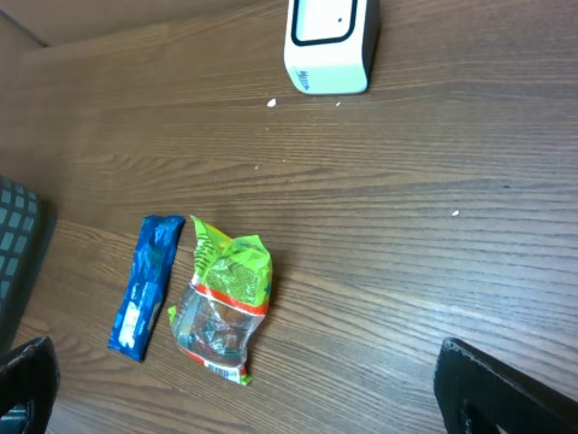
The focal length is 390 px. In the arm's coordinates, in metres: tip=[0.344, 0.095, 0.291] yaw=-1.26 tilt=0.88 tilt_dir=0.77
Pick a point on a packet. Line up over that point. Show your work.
Packet: at (217, 317)
Going straight down, the gripper lands at: (407, 354)
Error right in the picture: about -0.174 m
Error up in the picture: about 0.034 m
Picture right, in the arm's axes = (cos(yaw), sin(yaw)) = (cos(-1.26), sin(-1.26)) = (0.306, -0.952)
Picture up, in the arm's axes = (-sin(yaw), cos(yaw)) = (0.952, 0.306)
Move = error right * picture right + error up * picture up = -0.174 * (0.306, -0.952) + 0.034 * (0.952, 0.306) = (-0.021, 0.176) m
Goal = tip + move = (0.344, 0.095) + (-0.021, 0.176) = (0.323, 0.271) m
Distance to move = sqrt((-0.021)^2 + 0.176^2) = 0.177 m
Lined up already (within 0.02 m)? 0.177 >= 0.02, so no
